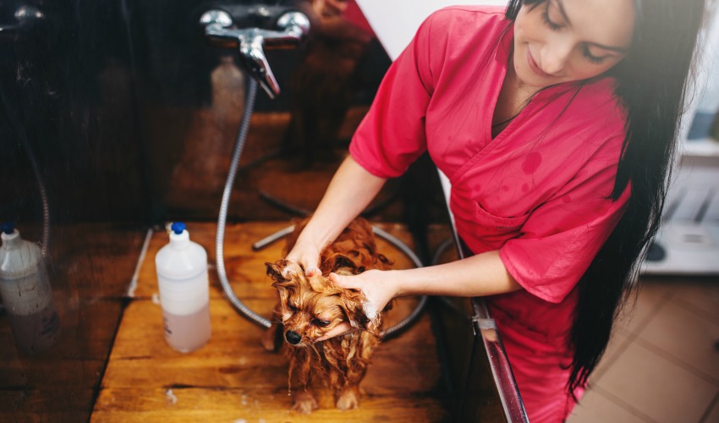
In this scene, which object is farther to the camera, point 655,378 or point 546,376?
point 655,378

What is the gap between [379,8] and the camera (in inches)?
57.6

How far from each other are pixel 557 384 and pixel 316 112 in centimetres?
97

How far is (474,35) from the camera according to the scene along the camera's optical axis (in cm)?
103

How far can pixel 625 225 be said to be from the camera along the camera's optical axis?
3.04ft

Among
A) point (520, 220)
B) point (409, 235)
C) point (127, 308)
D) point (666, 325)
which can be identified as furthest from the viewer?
point (666, 325)

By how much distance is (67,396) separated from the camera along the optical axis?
115 centimetres

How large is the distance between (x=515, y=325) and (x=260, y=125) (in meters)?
0.94

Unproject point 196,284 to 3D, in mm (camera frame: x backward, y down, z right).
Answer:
(-1341, 167, -371)

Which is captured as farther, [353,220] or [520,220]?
[353,220]

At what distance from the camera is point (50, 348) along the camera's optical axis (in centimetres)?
109

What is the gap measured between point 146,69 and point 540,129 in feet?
3.63

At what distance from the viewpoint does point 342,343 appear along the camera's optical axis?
3.57 ft

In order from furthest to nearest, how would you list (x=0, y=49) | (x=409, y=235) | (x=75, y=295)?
1. (x=409, y=235)
2. (x=75, y=295)
3. (x=0, y=49)

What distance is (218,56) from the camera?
162 centimetres

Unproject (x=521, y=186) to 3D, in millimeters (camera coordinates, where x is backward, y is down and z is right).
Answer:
(-1009, -43, 278)

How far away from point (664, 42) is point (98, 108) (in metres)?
1.15

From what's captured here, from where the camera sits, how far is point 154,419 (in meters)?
1.25

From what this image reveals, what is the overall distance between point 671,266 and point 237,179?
1.86 meters

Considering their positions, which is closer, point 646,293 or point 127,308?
point 127,308

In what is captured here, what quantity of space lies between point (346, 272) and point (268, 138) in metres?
0.75

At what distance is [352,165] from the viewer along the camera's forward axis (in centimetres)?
122

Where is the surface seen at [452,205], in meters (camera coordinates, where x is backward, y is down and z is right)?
(-1.22, -0.01, 0.19)
